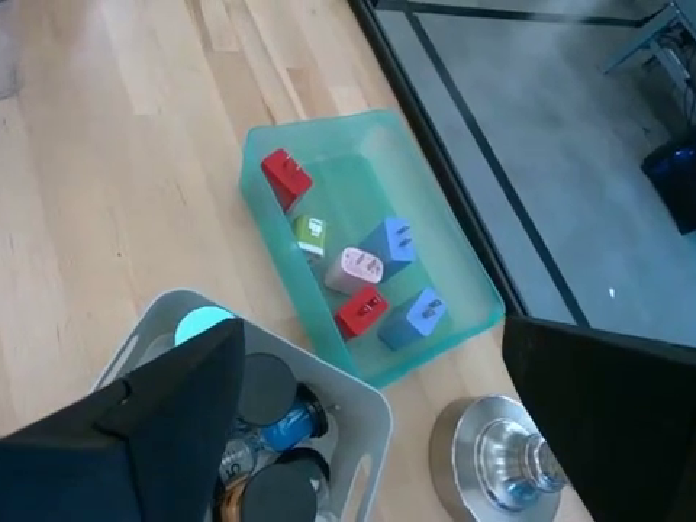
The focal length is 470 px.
### Which one is closer up, the point at (202, 493) or the point at (290, 373)? Reply in plain English.
Weighing the point at (202, 493) against the point at (290, 373) for camera distance, the nearer is the point at (202, 493).

### What's the distance from my viewpoint to the point at (276, 254)? Reply in plain English.
Looking through the camera, the point at (276, 254) is about 44.7 cm away.

### Tell me the distance from the viewpoint to the point at (456, 96). Reply in plain English.
As far as I can tell, the point at (456, 96) is 215.5 cm from the camera.

### closer to camera: the point at (296, 438) or the point at (354, 274)? Reply in plain English.
Between the point at (296, 438) and the point at (354, 274), the lens is nearest to the point at (296, 438).

### What depth does the camera see the point at (390, 215) at? Reply in plain English.
The range from the camera to the point at (390, 215) is 53.9 cm.

